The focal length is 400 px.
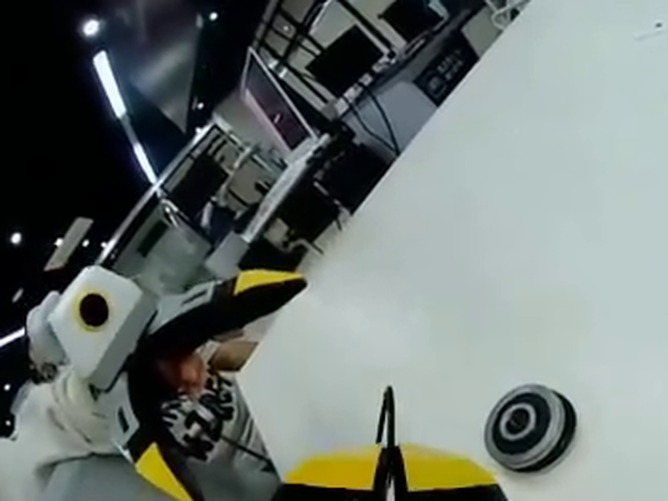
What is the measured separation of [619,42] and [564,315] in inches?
14.79

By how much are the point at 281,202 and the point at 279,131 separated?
25.4 cm

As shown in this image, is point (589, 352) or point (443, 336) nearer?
point (589, 352)

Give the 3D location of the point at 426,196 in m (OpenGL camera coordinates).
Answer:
(0.113, 0.067, -0.486)

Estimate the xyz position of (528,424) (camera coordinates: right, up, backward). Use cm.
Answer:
(8.4, -7.7, -15.0)

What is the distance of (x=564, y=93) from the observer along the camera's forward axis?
36.8 cm

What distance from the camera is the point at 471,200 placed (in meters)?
0.381

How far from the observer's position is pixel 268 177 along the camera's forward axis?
15.009 ft

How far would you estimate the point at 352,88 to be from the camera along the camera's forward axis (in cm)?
264.2

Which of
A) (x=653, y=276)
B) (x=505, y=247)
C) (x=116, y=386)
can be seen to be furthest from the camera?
(x=505, y=247)

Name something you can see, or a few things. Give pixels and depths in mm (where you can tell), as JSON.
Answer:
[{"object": "ring", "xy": [386, 418]}, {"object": "wheel", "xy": [530, 429], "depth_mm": 147}]

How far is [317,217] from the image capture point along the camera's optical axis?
149.94 inches

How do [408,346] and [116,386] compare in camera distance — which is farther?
[408,346]

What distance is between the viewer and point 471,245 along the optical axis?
1.069 feet

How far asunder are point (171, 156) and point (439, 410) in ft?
18.842

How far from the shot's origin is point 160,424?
0.217 metres

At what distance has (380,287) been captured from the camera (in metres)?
0.412

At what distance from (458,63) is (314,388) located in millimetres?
2250
